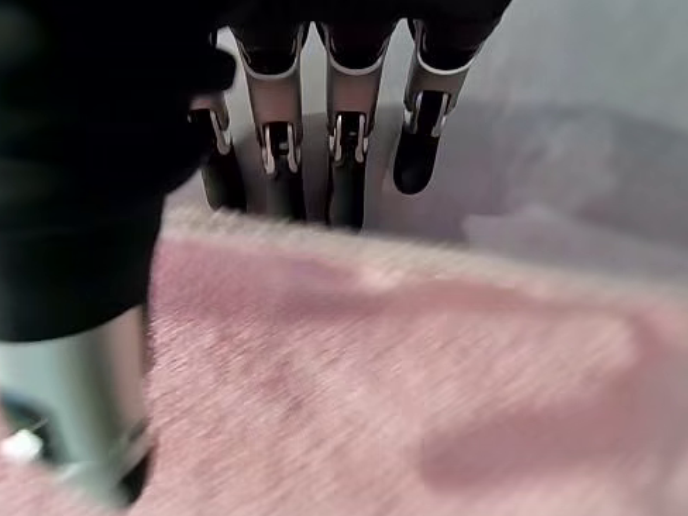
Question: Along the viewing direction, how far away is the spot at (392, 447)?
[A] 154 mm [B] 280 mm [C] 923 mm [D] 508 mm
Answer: [A]

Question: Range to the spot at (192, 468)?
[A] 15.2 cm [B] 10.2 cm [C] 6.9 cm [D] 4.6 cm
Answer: [A]

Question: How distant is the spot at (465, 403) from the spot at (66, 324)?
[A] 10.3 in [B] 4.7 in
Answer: [B]

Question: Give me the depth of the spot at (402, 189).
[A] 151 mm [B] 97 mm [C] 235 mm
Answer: [A]

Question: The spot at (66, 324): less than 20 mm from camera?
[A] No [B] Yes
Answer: [A]

